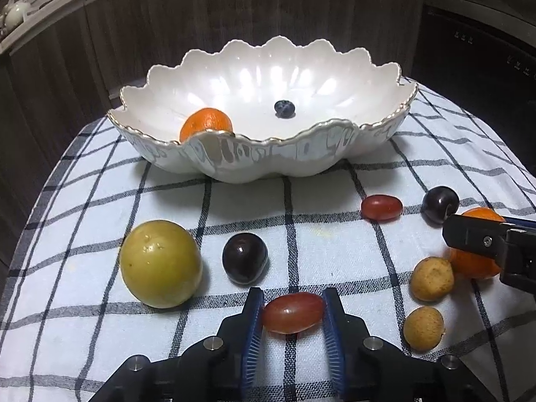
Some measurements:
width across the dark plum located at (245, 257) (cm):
2.7
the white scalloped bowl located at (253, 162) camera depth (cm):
14.1
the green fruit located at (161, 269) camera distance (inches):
4.4
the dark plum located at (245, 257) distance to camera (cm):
13.5
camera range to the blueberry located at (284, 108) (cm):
24.2
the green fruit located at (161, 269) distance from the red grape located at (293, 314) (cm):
6.6
